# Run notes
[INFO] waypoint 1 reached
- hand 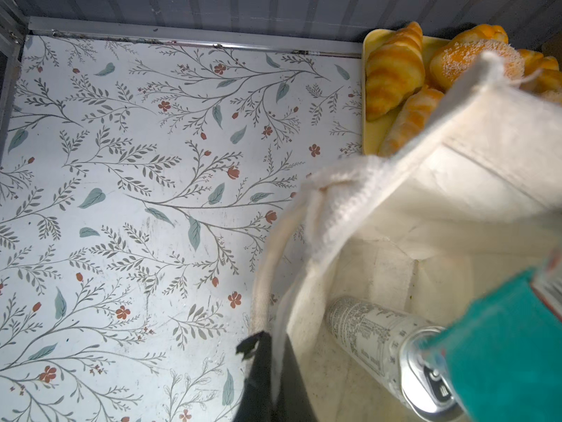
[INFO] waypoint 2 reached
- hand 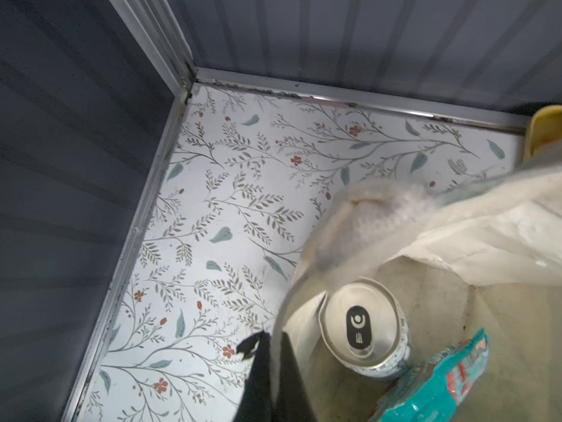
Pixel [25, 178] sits 22.5 centimeters from the camera.
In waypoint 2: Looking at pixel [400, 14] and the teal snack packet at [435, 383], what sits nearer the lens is the teal snack packet at [435, 383].
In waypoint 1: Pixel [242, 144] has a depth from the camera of 32.1 centimeters.
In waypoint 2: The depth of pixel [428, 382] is 14.5 centimeters.
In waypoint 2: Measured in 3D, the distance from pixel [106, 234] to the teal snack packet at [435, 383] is 40.1 centimeters.
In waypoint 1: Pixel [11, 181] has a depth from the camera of 27.4 centimeters.
